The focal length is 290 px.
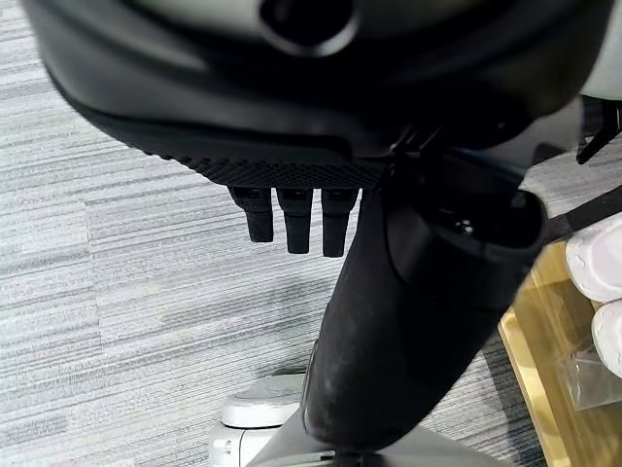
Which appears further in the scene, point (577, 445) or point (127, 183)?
point (127, 183)

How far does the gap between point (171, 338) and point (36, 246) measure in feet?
0.990

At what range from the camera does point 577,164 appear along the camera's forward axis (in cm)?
69.3

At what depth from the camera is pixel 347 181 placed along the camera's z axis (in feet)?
0.254

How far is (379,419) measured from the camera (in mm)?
72

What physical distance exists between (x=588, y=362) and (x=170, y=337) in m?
0.685

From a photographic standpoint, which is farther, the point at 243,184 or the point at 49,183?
the point at 49,183

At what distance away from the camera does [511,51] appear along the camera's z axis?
0.042 metres

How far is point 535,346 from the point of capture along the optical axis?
48.3 cm

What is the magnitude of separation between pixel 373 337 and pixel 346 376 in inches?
0.59

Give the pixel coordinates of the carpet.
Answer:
(118, 244)

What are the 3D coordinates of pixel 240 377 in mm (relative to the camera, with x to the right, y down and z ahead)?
(-152, 236, 524)

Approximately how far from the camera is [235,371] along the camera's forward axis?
1.724 ft

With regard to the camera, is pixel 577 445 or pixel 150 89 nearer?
pixel 150 89

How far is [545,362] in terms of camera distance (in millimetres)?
477

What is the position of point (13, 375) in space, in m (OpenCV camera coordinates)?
(-0.527, 0.218, 0.483)

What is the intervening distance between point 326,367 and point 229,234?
54.6cm

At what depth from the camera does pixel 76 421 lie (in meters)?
0.479
